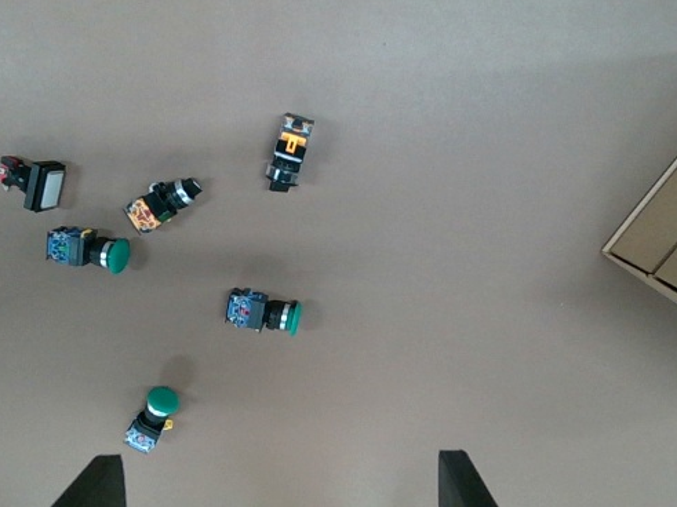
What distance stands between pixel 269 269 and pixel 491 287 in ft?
0.799

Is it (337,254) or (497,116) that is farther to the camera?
(337,254)

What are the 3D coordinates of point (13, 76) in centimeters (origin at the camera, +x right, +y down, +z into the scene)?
(-32.7, -17.8, 52.3)

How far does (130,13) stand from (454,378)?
51.7cm

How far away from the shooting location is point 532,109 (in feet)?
1.762

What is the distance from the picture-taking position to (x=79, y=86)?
527 mm

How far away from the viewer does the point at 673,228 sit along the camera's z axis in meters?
0.501

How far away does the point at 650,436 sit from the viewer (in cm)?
64.5

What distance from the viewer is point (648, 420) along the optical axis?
2.098 ft

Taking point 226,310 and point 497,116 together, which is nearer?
point 497,116

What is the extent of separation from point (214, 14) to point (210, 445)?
19.28 inches

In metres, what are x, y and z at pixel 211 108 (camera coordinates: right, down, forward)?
(-0.128, -0.146, 0.534)

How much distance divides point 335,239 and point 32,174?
0.313 m

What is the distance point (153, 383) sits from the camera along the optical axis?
0.624m

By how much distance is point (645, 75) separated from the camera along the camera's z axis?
1.732ft

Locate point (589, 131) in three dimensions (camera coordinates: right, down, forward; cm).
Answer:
(25.0, -12.2, 54.3)

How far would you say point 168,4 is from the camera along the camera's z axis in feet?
1.663

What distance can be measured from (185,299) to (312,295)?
143 millimetres

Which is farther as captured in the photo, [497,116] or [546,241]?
[546,241]

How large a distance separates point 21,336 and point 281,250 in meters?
0.328

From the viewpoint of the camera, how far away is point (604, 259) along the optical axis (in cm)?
58.1
